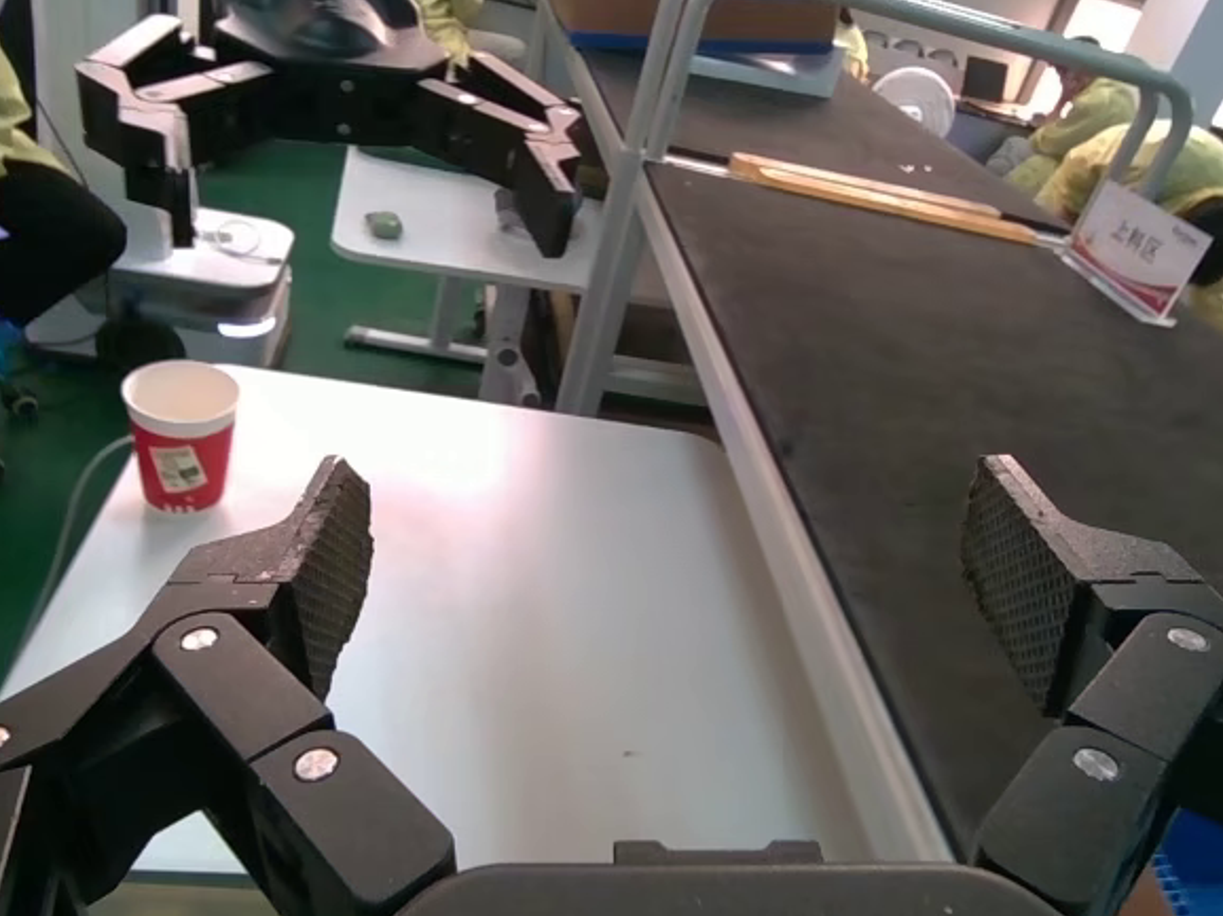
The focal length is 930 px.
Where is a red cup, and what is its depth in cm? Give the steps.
Pixel: (183, 396)
Edges: (180, 360), (180, 513)
Apparent size = 513 − 360 = 153 px
Real size ≈ 11.3 cm
Depth = focal length × real size / apparent size = 930 × 11.3 / 153 = 68.7 cm
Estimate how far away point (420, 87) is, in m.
0.298
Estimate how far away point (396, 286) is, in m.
2.683
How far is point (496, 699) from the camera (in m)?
0.615
